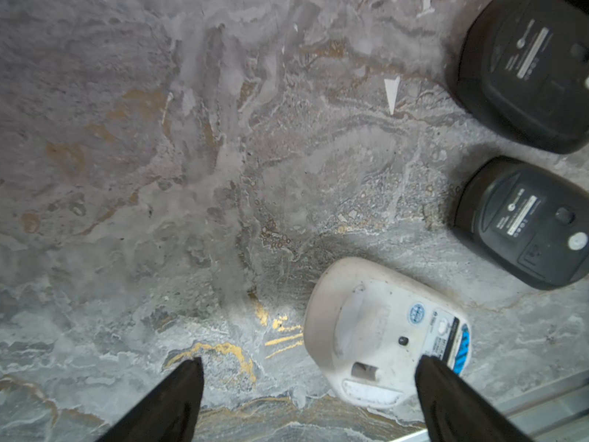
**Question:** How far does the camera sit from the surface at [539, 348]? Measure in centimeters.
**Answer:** 18.0

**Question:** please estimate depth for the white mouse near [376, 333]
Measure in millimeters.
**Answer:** 121

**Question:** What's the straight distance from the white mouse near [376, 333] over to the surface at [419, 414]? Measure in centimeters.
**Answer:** 10.5

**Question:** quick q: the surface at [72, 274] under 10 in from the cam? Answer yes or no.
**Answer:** yes

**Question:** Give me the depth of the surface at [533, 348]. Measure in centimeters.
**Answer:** 17.9

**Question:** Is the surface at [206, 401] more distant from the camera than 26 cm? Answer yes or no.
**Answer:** no

